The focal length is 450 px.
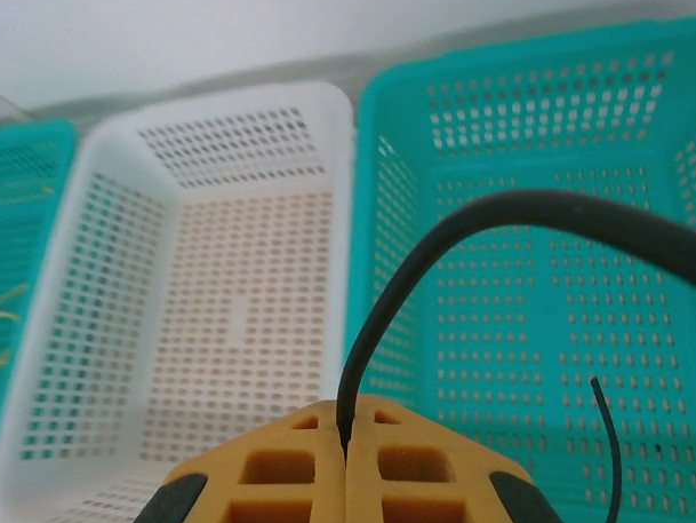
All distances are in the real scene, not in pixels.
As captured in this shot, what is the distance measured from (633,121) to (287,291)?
31.9 cm

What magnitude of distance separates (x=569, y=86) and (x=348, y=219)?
0.635 feet

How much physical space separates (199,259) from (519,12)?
0.374 metres

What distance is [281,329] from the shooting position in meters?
0.407

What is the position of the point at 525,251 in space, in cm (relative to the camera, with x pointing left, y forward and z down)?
(-14.6, 37.1, -0.9)

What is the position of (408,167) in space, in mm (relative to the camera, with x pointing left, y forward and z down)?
(-52, 390, -81)

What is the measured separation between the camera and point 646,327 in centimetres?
32.8

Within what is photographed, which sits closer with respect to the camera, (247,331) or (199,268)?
(247,331)

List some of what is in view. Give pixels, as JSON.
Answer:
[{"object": "black cable", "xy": [439, 243]}]

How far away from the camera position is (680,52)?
11.69 inches

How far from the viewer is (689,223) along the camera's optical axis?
13.10 inches

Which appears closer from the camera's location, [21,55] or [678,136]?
[678,136]

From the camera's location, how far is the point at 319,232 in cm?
42.8

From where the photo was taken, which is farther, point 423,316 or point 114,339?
point 114,339

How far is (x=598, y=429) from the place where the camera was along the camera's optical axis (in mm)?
318

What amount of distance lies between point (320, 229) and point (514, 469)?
372mm

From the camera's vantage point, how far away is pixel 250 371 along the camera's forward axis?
0.403 metres

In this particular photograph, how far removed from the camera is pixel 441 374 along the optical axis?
0.359 meters
